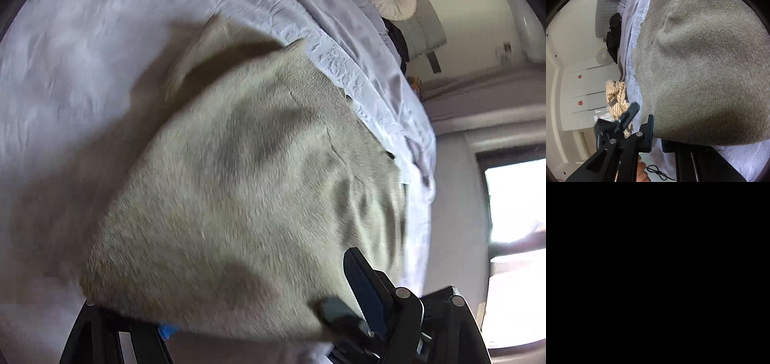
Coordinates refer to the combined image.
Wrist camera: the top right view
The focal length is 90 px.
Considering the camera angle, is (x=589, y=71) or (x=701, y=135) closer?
(x=701, y=135)

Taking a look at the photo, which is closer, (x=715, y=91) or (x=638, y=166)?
(x=715, y=91)

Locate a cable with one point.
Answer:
(656, 172)

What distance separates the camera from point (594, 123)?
4.510 feet

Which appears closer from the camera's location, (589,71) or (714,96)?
(714,96)

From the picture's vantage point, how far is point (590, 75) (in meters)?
1.518

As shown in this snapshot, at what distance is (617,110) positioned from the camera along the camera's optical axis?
2.116 ft

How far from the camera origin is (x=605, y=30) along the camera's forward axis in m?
1.019

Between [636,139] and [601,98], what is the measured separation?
74.43 inches

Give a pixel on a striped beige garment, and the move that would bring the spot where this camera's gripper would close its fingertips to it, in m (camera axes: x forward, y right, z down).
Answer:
(617, 96), offset (0.538, -0.326, -0.022)

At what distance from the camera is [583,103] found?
1335 mm

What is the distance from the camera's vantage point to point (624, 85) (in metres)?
0.716

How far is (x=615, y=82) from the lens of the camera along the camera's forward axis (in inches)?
27.47

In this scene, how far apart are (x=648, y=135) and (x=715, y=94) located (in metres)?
0.075

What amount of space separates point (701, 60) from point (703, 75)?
1.6 centimetres

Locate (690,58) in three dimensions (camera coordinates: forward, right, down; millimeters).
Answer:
(92, 41, -44)

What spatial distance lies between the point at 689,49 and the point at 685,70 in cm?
2.9

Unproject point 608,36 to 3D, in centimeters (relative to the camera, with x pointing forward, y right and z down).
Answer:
(71.1, -55.8, -68.1)

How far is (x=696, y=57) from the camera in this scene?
3.30 inches
